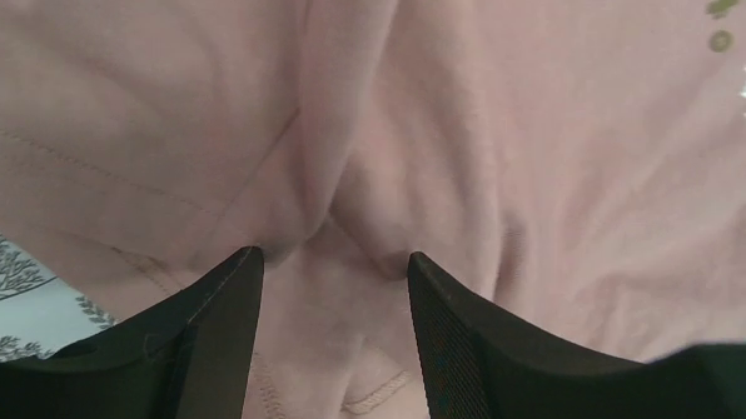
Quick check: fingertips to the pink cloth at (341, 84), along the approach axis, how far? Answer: 2.0cm
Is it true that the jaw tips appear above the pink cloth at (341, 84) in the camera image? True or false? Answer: False
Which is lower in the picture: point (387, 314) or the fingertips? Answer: Point (387, 314)
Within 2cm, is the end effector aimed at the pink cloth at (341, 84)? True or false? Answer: False
